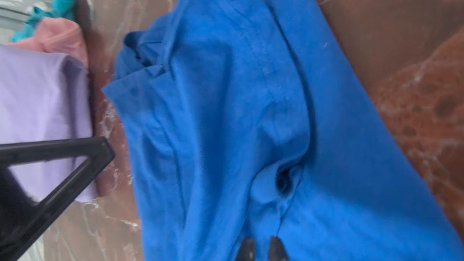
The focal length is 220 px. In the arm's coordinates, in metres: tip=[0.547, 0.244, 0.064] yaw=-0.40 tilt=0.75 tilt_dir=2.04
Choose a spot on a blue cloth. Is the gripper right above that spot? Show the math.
Blue cloth: at (263, 149)
Going straight down, the gripper lands at: (296, 213)
Offset right in the image ≈ -0.015 m
Offset up in the image ≈ 0.035 m
Image right, in the arm's axes = (cos(yaw), sin(yaw)) = (cos(-0.40), sin(-0.40)) = (0.921, -0.389)
Image up, in the arm's axes = (-sin(yaw), cos(yaw)) = (0.389, 0.921)
Move = offset right × image right + offset up × image up = -0.015 × (0.921, -0.389) + 0.035 × (0.389, 0.921) = (0.000, 0.038) m
New position = tip + move = (0.547, 0.244) + (0.000, 0.038) = (0.547, 0.282) m
Length of the move = √(0.000² + 0.038²) = 0.038 m
Lined up (within 0.02 m)? 0.038 ≥ 0.02, so no
